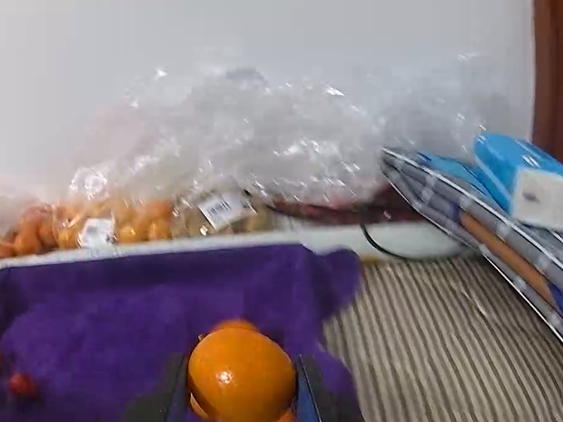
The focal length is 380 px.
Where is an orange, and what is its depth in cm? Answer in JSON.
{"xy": [241, 379], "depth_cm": 10.1}
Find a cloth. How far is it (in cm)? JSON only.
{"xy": [94, 332], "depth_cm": 32.3}
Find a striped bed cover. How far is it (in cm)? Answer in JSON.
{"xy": [455, 366], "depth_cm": 24.2}
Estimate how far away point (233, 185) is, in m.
0.42
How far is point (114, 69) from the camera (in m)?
0.42
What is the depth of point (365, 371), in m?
0.26
